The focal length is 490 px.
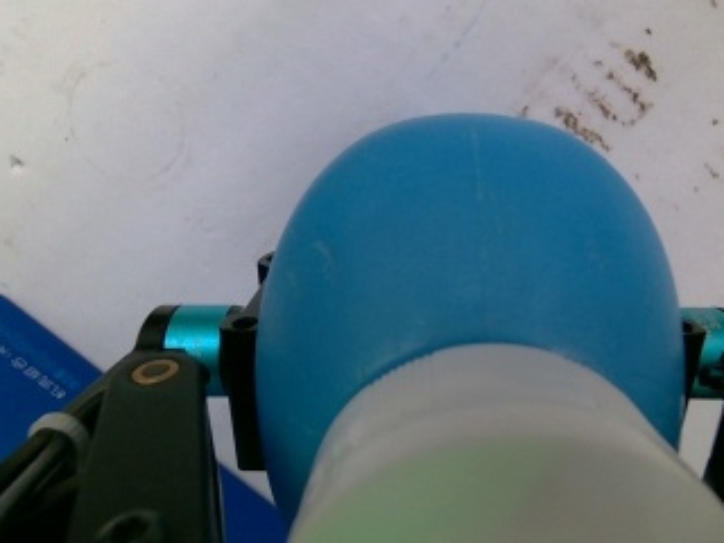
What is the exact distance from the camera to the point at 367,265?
82 mm

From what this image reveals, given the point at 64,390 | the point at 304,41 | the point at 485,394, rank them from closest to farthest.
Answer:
the point at 485,394, the point at 304,41, the point at 64,390

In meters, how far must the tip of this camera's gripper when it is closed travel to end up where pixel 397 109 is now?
0.114

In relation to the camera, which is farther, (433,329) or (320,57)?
(320,57)

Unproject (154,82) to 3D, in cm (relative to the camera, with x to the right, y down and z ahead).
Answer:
(-8.5, -7.8, 20.6)

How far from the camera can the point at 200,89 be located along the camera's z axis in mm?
205

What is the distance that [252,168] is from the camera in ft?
0.692

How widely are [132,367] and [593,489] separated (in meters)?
0.075

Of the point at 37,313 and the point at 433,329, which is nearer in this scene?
the point at 433,329

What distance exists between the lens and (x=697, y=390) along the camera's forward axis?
3.70 inches

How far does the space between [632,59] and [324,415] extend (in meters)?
0.189

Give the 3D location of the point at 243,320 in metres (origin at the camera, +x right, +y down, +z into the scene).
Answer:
(-0.025, 0.010, 0.105)

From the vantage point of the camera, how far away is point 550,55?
189 millimetres

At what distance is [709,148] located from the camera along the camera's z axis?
0.191m

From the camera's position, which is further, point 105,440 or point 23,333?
point 23,333

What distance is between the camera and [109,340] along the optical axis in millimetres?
235

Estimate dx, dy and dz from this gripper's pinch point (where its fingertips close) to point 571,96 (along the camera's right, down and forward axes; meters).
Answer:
(0.067, -0.077, 0.081)

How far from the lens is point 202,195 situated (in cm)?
21.5

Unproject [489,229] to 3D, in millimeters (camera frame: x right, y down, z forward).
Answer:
(21, -7, 80)

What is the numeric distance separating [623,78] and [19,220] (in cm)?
26.4

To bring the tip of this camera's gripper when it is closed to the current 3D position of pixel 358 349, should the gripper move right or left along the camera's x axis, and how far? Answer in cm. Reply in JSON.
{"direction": "left", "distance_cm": 1.9}

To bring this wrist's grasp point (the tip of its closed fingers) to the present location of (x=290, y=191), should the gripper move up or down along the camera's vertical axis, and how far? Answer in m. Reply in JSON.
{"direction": "up", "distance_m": 0.041}

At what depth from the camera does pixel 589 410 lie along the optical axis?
2.33 inches

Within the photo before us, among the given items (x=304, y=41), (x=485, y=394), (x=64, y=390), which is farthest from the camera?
(x=64, y=390)

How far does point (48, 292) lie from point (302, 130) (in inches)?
5.48

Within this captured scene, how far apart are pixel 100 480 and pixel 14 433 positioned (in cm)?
16.4

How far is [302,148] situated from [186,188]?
0.053 meters
